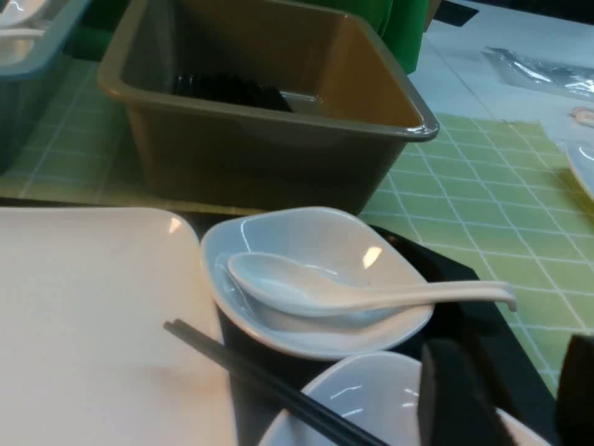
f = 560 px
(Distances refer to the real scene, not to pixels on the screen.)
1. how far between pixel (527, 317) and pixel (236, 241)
My estimate is 197 mm.
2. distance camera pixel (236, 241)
It's 341 mm away.
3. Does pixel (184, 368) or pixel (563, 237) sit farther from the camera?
My answer is pixel (563, 237).
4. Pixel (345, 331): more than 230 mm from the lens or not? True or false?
true
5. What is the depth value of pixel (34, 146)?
437 mm, roughly.
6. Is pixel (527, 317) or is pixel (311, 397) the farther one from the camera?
Pixel (527, 317) is deeper.
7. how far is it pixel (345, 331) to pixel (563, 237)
Roughly 241 mm.
